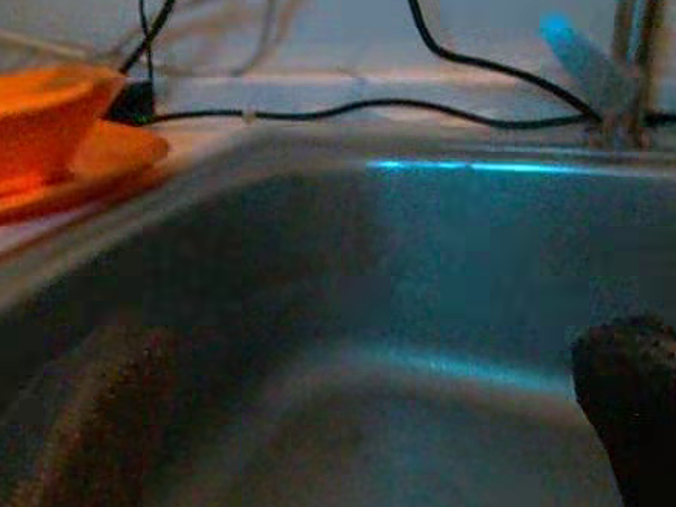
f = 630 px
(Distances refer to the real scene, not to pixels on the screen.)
As the crow flies, pixel <515, 306> to pixel <391, 312> is 0.09 metres.
As the crow flies, pixel <137, 377> to pixel <538, 45> is 0.43 metres.
As the crow flies, pixel <182, 144> to pixel <62, 186> is 0.11 metres.
Between pixel <137, 377> and pixel <515, 306>, the one that lies farther from the camera is pixel <515, 306>.
